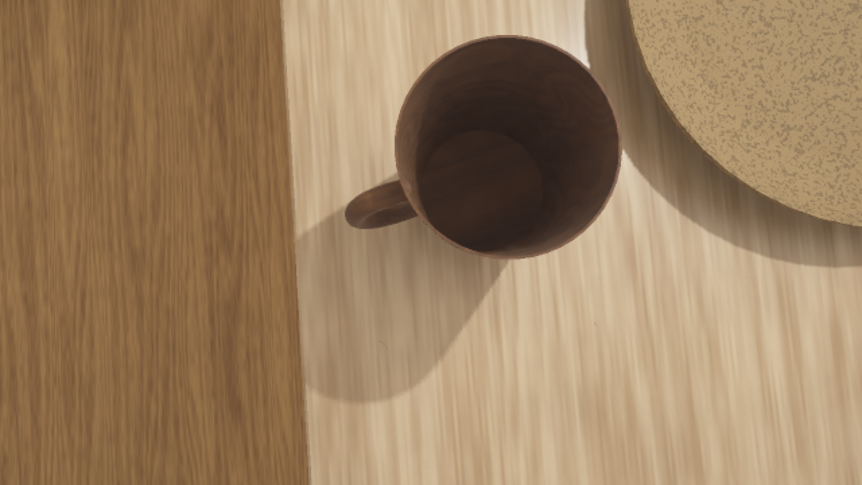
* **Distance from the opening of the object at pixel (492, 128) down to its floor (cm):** 10.9
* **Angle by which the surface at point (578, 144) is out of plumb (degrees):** 4
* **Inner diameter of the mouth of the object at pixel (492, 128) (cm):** 8.7
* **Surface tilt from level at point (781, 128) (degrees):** 0
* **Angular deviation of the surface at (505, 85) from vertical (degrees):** 4
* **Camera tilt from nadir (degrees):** 4
